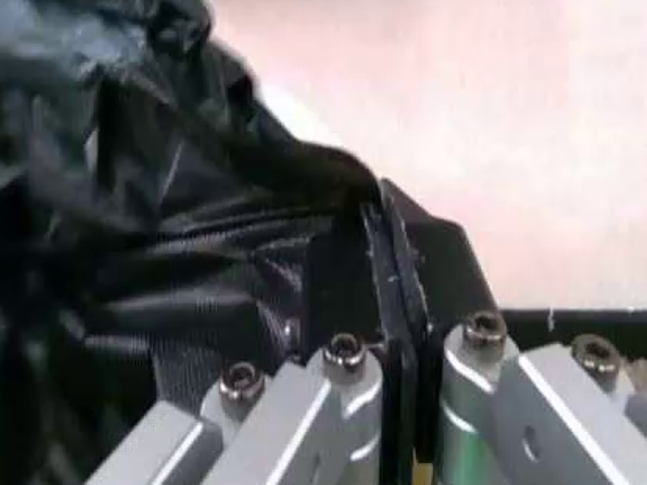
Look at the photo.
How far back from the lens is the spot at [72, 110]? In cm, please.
Its depth is about 14.2 centimetres.
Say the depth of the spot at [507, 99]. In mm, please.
About 442 millimetres from the camera.
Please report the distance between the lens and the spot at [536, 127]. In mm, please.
I'd say 449 millimetres.
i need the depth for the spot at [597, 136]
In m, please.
The camera is 0.441 metres from the spot at [597, 136].
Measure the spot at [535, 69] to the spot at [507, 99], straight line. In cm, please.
Straight line: 2.9 centimetres.
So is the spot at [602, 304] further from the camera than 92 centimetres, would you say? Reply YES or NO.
NO
